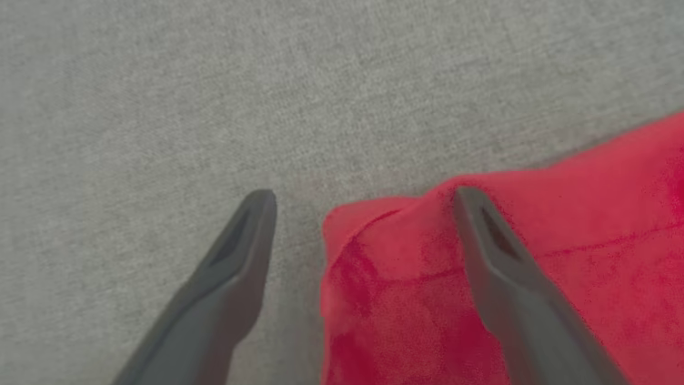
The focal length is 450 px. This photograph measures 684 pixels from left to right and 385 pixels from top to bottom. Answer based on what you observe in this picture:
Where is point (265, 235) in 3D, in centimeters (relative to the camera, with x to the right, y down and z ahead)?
(-1.6, 0.9, 9.5)

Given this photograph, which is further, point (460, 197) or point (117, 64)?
point (117, 64)

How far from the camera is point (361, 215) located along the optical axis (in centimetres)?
11.3

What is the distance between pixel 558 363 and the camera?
0.206ft

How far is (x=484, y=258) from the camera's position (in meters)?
0.08

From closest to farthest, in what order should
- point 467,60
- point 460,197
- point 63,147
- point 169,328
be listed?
point 169,328 < point 460,197 < point 467,60 < point 63,147

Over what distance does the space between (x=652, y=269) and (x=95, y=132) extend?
0.16 metres

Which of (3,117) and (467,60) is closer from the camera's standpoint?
(467,60)

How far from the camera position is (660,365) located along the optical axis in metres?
0.10

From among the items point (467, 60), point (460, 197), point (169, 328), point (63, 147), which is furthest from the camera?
point (63, 147)

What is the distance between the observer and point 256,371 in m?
0.12

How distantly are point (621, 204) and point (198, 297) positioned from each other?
93mm

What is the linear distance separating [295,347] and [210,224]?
0.132 ft

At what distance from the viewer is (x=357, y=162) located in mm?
123

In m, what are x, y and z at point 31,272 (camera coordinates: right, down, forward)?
(-0.091, 0.023, 0.137)

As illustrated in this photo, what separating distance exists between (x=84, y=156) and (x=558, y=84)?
141 millimetres

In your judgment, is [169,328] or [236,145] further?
[236,145]

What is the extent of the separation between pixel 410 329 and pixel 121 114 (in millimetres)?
106

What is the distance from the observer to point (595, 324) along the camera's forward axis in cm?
10.1

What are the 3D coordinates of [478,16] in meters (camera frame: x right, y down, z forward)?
(0.039, -0.051, 0.122)

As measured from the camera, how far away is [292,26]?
0.437 feet

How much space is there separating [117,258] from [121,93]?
5.1 centimetres

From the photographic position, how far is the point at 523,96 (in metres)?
0.12
